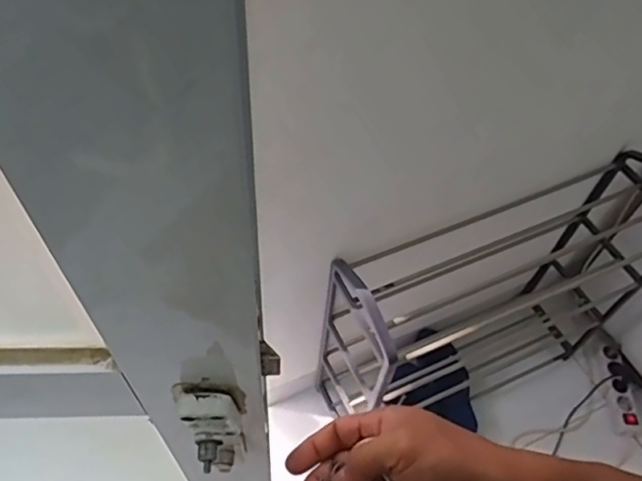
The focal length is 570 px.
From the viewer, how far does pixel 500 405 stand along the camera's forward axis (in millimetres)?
1435

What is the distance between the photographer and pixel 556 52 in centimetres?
123.3

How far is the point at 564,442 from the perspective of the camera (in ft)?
4.527

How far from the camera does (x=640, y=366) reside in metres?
1.406

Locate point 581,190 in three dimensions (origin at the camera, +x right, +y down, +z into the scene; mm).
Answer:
(501, -96, 1128)

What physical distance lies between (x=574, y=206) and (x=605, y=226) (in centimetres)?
10.7

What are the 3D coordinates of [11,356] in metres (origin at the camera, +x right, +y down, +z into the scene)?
(-0.167, 0.063, 0.304)

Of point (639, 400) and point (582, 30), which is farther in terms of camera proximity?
point (639, 400)

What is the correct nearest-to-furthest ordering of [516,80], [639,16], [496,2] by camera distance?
[639,16] < [496,2] < [516,80]

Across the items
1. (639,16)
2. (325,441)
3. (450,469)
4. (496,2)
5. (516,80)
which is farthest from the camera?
(516,80)

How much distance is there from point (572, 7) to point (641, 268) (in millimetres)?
525

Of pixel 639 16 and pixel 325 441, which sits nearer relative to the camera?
pixel 325 441

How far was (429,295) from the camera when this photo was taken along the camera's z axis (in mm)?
1343

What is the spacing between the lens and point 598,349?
146.1 cm

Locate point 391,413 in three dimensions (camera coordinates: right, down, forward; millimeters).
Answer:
(46, 114, 382)

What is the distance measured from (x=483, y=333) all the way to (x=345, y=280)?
0.721 meters

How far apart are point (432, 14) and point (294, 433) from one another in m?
1.097

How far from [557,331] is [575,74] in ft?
2.076

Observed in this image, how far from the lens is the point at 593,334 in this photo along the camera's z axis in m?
1.447

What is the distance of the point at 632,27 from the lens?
1.035m

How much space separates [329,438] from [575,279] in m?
1.068

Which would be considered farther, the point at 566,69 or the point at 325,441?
the point at 566,69

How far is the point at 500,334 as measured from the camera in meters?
1.494
